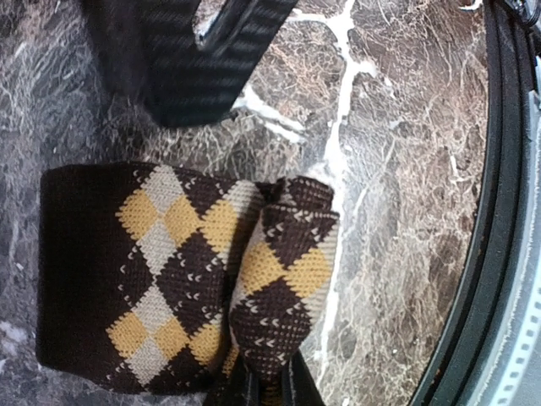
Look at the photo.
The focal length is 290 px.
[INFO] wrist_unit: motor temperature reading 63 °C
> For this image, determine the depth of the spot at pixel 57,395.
The spot at pixel 57,395 sits 3.4 inches from the camera.
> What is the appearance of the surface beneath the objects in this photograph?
The surface is a brown, marble-patterned one with white and pale veins running through it.
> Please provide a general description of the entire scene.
A knitted item with a dark brown, yellow and cream argyle pattern lies folded on a brown surface with marble-like veining. Black, ridged gripper parts are visible at the upper left, and another dark part is in contact with the fabric at the bottom. A curved black edge with a pale strip beside it runs along the right side.
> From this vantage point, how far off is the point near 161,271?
In camera coordinates, the point near 161,271 has a depth of 3.6 inches.
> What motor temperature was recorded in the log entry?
The recorded motor temperature was 63 °C.
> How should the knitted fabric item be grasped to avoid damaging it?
Pinch it gently, without snagging the knit.
